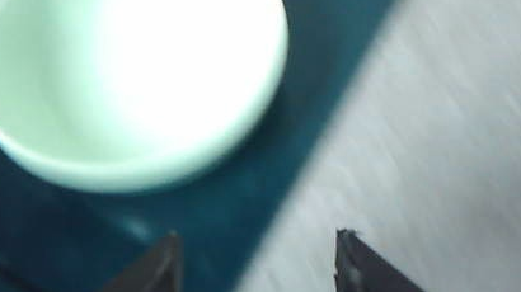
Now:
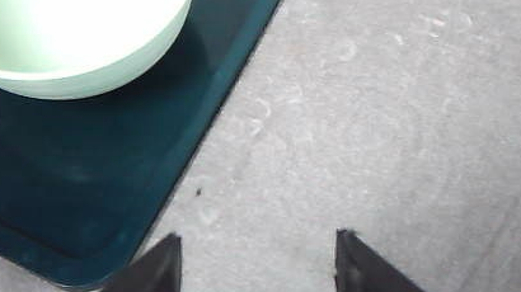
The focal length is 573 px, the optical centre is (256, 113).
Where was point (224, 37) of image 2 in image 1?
[305, 93]
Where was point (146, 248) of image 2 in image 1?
out of view
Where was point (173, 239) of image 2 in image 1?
on the gripper
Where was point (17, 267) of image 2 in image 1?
out of view
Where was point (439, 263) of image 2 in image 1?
out of view
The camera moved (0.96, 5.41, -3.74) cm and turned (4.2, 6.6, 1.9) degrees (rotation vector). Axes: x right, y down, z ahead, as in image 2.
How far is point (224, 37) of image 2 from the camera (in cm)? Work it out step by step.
Same point in image 1: (305, 93)
Lens distortion: small
Corrected for the turn = (305, 93) rotated by (-4.2, -6.6, -1.9) degrees = (239, 135)
Shift in y = 135 - 37 = 98 px
Pixels from centre = 135 - 113 = 22 px
Depth = (focal length * move down - pixels from centre * move ahead) / shift = (573 * 5.41 - 22 * (-3.74)) / 98 = (3099.93 - (-82.28)) / 98 = 3182.21 / 98 = 32.5 cm
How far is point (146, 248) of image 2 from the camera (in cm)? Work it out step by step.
Same point in image 1: out of view, so can't triangulate
Estimated depth ≈ 27.3 cm
